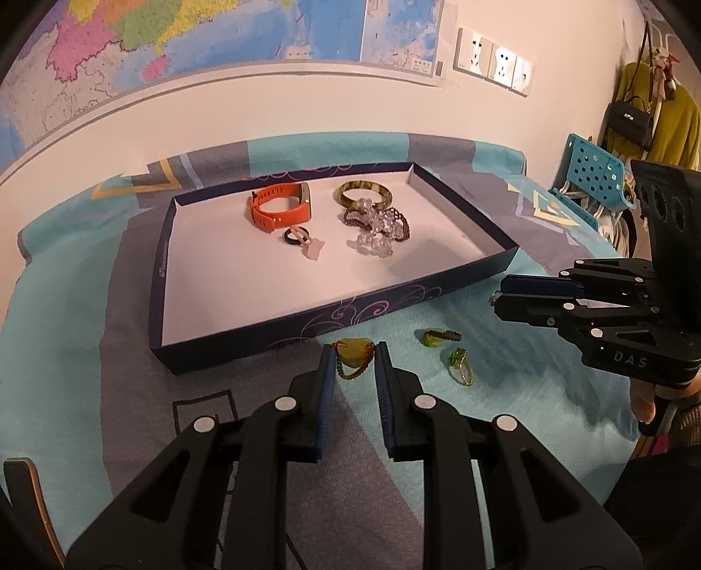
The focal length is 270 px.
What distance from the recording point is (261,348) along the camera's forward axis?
15.3 centimetres

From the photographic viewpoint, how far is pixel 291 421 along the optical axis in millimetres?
74

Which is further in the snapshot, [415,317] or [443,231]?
[443,231]

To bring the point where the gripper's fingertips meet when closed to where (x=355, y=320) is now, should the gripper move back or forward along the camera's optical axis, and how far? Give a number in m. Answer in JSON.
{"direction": "forward", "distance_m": 0.045}

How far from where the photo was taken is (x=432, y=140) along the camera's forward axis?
41.0cm

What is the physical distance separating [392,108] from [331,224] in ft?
0.849

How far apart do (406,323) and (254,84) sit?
1.100 ft

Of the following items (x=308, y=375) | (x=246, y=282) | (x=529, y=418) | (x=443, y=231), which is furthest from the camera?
(x=443, y=231)

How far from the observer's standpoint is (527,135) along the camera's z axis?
0.502 metres

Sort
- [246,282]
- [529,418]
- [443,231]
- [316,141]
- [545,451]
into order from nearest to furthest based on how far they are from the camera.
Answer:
[545,451] → [529,418] → [246,282] → [443,231] → [316,141]

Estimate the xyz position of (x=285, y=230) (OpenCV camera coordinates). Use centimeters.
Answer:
(-6.2, -4.9, 24.1)

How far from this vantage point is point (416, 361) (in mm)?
165

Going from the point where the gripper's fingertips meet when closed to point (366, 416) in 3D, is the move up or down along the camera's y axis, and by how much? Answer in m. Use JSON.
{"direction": "down", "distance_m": 0.040}

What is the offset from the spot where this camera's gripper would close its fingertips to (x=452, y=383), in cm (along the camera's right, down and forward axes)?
(6.4, 3.0, 2.5)

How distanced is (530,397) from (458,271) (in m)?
0.110

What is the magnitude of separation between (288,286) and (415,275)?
0.334 ft

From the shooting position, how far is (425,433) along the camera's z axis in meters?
0.069

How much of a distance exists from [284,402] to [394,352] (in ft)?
0.336

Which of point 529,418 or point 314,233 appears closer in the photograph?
point 529,418

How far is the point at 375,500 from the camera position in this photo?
10.4cm

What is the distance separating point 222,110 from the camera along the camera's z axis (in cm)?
26.6

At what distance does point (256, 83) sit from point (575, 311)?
1.295 feet

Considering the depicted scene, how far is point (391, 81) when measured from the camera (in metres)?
0.325

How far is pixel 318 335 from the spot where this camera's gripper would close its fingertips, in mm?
44

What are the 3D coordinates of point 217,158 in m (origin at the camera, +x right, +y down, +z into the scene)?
(-0.175, -0.161, 0.291)

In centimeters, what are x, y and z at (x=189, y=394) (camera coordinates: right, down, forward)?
(-9.8, 6.7, 13.0)

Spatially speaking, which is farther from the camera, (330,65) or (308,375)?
(330,65)
